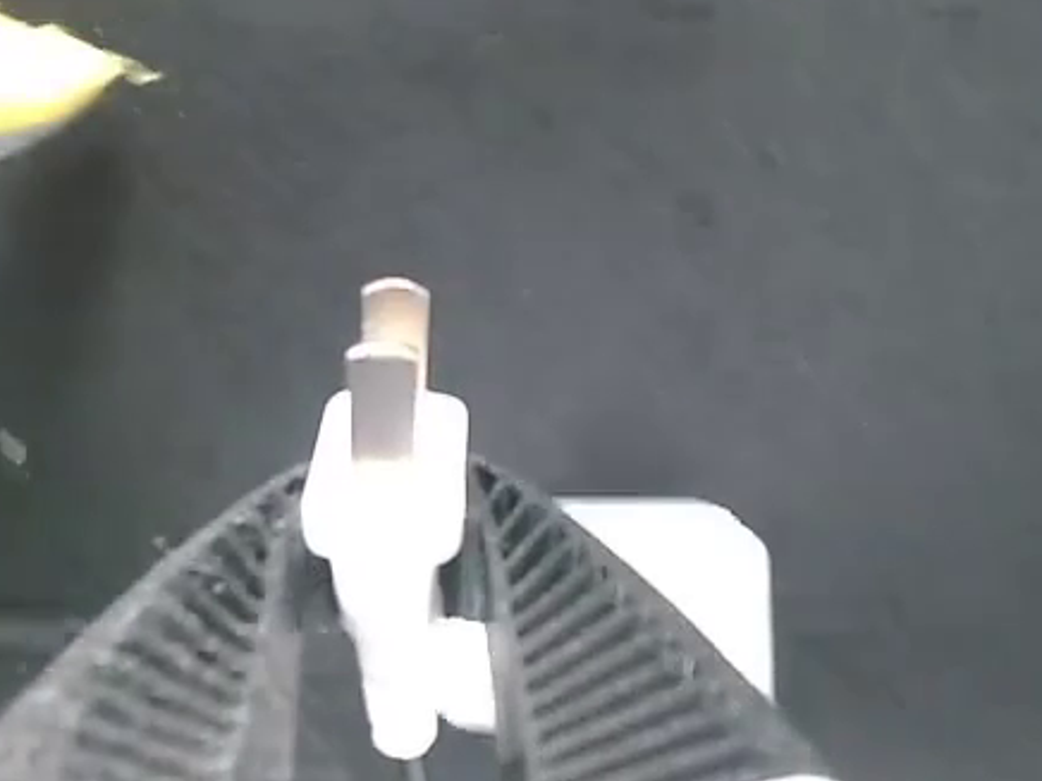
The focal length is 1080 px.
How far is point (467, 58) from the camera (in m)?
0.176
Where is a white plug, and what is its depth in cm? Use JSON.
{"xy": [381, 509], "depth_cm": 11.3}
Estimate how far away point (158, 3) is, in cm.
17.2
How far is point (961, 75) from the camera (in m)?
0.183
